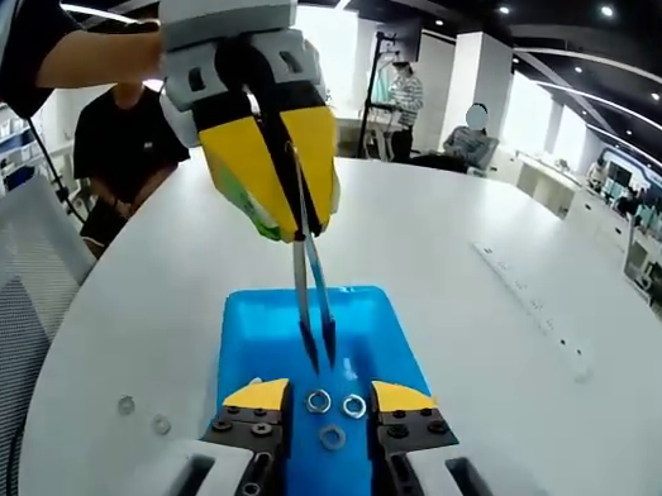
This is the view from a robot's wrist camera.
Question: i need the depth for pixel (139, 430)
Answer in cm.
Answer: 12 cm

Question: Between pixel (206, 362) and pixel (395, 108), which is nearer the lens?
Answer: pixel (206, 362)

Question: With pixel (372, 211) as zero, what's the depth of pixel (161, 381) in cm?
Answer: -30 cm

